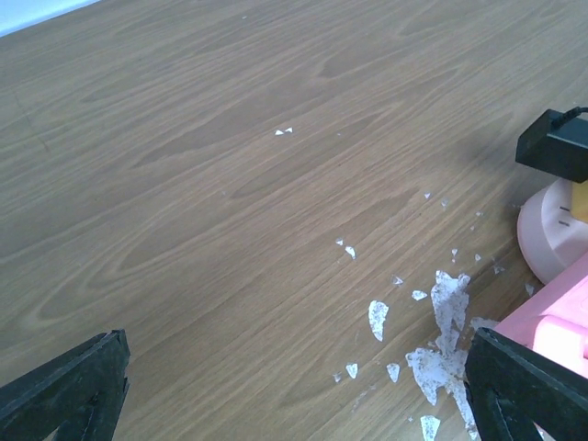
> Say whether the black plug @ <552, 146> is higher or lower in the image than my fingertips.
higher
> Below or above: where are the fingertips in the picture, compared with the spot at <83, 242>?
below
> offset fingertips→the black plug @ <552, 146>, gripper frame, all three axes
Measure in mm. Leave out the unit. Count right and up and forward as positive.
(171, 17, 164)
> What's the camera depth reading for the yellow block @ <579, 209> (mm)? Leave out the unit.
245
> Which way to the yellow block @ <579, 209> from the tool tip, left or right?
right
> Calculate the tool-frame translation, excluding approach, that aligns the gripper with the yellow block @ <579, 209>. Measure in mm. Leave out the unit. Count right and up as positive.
(196, -24)
